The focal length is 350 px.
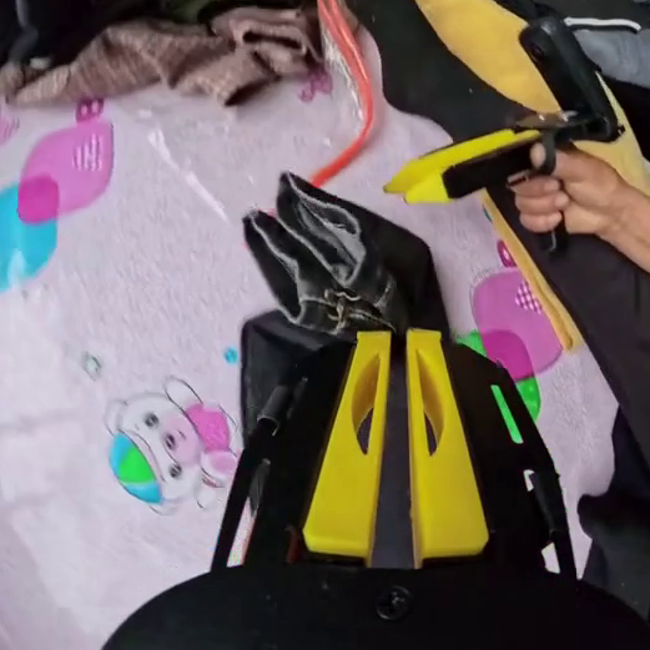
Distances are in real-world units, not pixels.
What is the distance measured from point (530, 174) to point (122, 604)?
21.09 inches

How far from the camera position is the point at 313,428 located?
8.6 centimetres

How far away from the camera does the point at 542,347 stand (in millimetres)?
359

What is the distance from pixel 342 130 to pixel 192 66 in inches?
7.46

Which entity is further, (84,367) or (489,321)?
(489,321)

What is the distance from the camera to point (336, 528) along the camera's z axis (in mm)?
63

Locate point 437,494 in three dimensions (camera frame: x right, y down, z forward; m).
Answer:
(0.023, 0.036, 0.066)

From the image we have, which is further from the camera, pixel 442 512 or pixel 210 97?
pixel 210 97

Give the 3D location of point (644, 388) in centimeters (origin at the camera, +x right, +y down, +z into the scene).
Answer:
(37.2, 7.3, 29.4)

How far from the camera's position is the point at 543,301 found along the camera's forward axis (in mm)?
364

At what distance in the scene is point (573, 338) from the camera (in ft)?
1.131

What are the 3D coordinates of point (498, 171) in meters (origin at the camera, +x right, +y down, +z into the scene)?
(0.122, -0.114, 0.220)

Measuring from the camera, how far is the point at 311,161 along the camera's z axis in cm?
35.6

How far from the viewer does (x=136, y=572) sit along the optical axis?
0.840 ft

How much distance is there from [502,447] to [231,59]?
436mm

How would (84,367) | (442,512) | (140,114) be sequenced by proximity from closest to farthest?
(442,512), (84,367), (140,114)

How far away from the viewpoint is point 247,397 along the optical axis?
30.3cm

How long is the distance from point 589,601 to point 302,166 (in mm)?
390

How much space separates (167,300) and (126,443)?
13.3 cm

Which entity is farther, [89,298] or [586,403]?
[586,403]

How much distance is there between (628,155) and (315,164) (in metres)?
0.488

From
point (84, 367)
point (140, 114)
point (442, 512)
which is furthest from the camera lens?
point (140, 114)

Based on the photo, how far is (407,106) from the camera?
37.3 centimetres
